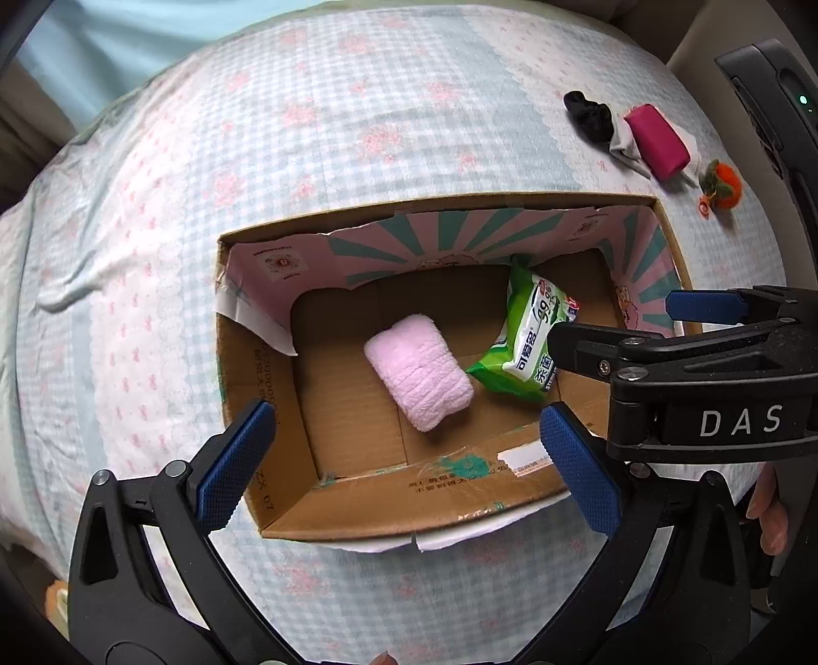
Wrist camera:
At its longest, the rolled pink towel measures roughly seven centimetres.
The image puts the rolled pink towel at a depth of twenty centimetres.
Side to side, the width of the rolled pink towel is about five centimetres.
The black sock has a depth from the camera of twenty-eight centimetres.
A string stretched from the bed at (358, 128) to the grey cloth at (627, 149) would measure thirty-two centimetres.
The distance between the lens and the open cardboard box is sixteen centimetres.
